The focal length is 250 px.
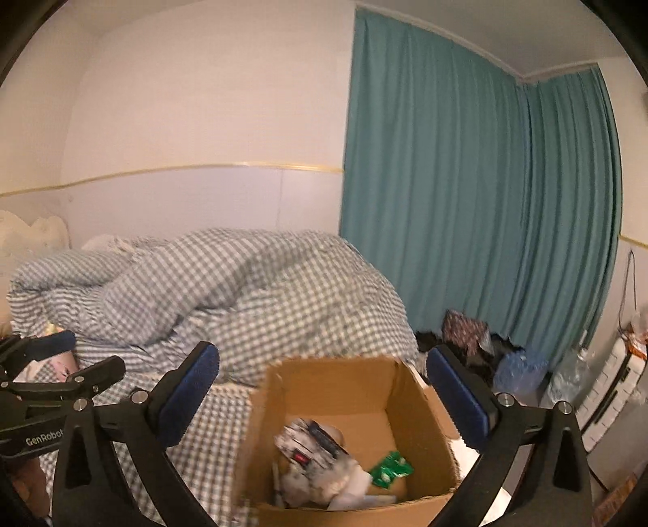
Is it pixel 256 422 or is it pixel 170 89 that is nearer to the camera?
pixel 256 422

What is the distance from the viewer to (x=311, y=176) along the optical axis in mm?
1269

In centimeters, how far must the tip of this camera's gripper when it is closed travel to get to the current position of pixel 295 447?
30.8

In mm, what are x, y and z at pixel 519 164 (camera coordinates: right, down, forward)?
(1589, -874, 1426)

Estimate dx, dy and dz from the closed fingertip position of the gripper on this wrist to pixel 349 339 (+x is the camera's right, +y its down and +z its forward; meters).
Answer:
(0.054, 0.113, 0.410)

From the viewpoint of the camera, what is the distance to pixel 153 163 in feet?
3.617

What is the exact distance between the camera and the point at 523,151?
54.95 inches

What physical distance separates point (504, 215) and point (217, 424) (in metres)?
2.098

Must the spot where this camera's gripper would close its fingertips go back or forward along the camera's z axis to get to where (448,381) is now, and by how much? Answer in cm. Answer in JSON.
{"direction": "back", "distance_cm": 4.3}

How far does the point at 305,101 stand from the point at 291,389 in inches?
53.29

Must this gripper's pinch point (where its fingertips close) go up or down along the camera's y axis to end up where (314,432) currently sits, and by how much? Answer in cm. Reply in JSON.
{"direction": "down", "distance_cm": 22.4}

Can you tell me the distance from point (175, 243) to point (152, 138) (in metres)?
1.119

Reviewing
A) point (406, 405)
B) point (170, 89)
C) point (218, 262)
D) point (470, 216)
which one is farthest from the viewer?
point (470, 216)

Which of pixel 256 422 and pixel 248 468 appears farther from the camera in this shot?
pixel 256 422

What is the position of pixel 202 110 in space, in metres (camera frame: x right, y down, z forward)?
(-0.681, -0.902, 1.066)

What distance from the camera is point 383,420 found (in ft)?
1.418

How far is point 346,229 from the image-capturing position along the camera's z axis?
142.5cm

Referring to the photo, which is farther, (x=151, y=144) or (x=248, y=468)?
(x=151, y=144)

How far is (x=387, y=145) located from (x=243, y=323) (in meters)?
1.305

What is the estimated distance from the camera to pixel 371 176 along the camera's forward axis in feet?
4.447

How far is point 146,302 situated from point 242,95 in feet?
3.973

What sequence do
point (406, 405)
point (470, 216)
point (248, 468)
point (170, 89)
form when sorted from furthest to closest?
point (470, 216)
point (170, 89)
point (406, 405)
point (248, 468)

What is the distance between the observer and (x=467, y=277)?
1685 mm

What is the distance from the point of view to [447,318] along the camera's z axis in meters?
1.760

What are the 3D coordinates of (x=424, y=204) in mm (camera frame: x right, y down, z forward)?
(633, -425, 1459)

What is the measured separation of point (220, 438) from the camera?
0.370 m

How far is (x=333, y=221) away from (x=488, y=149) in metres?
1.303
